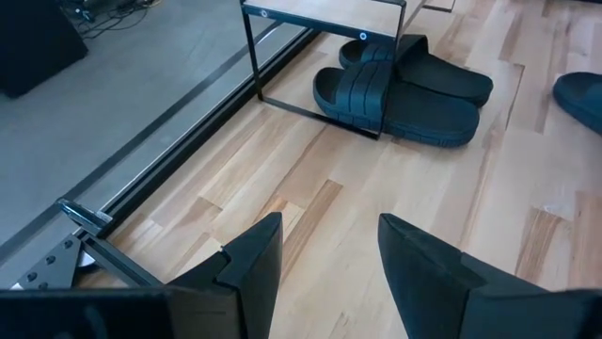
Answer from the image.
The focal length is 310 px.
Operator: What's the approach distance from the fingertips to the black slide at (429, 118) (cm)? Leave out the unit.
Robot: 30
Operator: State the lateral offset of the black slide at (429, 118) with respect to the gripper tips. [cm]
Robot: 15 right
